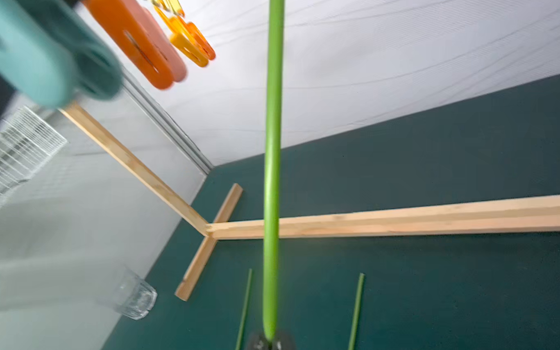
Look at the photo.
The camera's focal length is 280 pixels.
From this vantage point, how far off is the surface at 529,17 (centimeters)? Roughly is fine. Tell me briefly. The surface at 529,17 is at a depth of 41 cm.
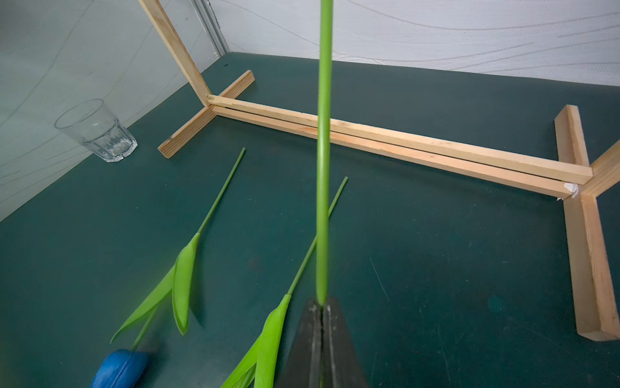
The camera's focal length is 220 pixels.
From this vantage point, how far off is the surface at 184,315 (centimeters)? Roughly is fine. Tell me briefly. The surface at 184,315 is at a depth of 23 cm.
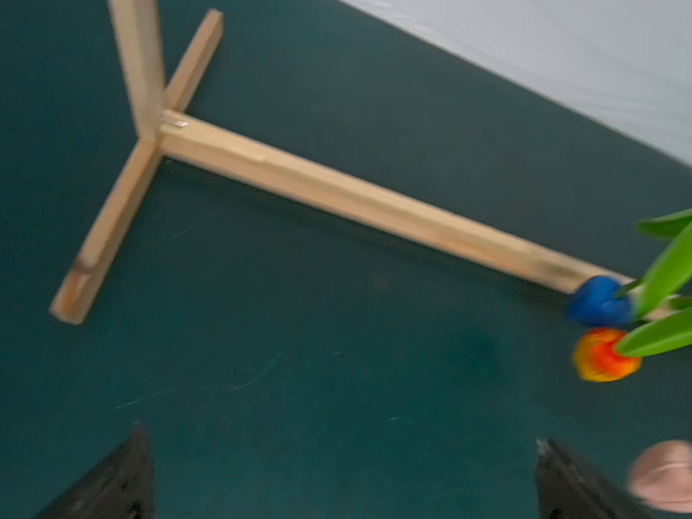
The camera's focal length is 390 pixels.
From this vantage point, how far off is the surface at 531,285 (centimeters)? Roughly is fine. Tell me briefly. The surface at 531,285 is at a depth of 36 cm.
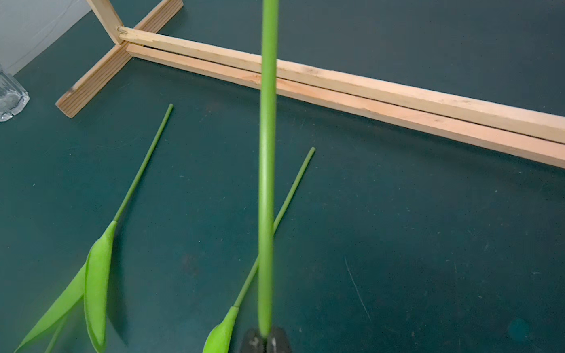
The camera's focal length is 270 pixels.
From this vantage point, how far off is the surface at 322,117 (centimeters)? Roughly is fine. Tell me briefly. The surface at 322,117 is at a depth of 32 cm.
